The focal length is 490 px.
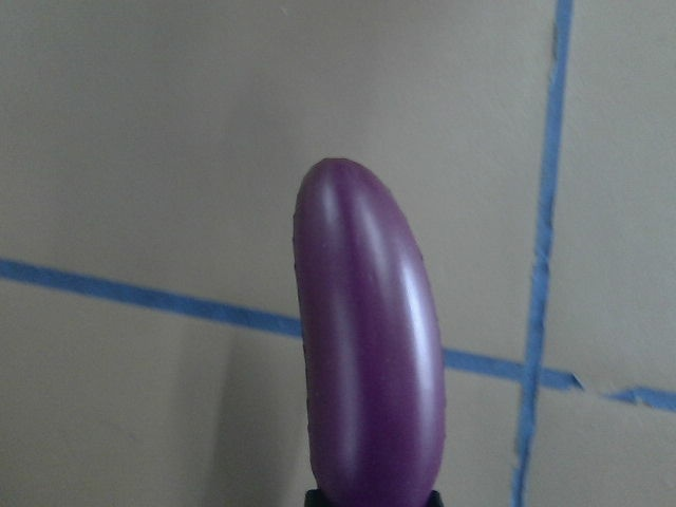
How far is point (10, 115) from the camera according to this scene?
0.260 metres

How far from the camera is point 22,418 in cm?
24.4

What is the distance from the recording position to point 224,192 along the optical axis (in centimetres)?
26.3

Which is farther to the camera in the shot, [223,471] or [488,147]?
[488,147]

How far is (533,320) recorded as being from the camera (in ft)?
0.873

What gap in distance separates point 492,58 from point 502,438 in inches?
8.28

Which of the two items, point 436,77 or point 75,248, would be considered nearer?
point 75,248

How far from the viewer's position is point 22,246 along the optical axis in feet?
0.830

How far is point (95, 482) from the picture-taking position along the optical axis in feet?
0.796

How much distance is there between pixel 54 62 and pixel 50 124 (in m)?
0.035

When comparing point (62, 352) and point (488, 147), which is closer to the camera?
point (62, 352)

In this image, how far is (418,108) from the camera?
0.275 meters

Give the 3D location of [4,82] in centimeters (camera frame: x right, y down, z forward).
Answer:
(-18.0, -9.3, 26.3)

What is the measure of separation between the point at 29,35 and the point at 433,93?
22.5cm

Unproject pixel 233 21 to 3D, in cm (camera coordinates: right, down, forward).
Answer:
(-5.8, -13.1, 27.4)

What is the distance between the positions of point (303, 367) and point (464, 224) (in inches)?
4.56

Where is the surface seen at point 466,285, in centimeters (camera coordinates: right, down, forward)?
(6.9, 1.6, 26.6)

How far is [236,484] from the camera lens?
24.7 cm

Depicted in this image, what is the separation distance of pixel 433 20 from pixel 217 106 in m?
0.132

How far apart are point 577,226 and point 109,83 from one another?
269 mm

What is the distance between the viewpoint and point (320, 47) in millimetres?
276
